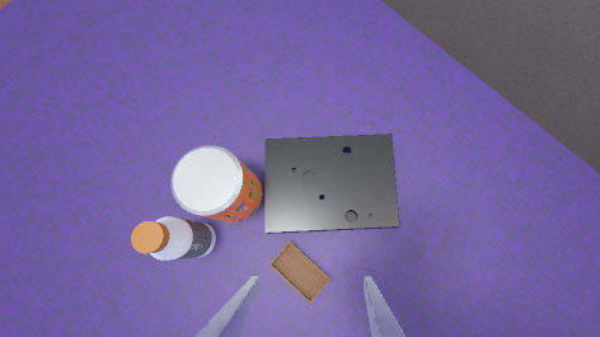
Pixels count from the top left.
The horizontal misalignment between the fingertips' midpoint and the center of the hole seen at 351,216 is 6.2 centimeters.
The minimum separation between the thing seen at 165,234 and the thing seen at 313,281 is 7.7 centimeters.
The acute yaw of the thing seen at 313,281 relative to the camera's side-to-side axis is 43°.
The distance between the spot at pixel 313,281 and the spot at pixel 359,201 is 11.7 centimeters.
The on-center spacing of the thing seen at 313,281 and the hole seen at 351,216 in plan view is 9.3 centimeters.
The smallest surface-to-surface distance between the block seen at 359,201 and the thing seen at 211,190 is 0.8 centimeters.
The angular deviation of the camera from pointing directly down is 14°.
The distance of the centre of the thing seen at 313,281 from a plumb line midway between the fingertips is 3.4 centimeters.
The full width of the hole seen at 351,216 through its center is 1.6 centimeters.
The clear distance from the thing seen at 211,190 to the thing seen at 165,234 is 1.4 centimeters.
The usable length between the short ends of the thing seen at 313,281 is 6.6 centimeters.
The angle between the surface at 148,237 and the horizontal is 0°.
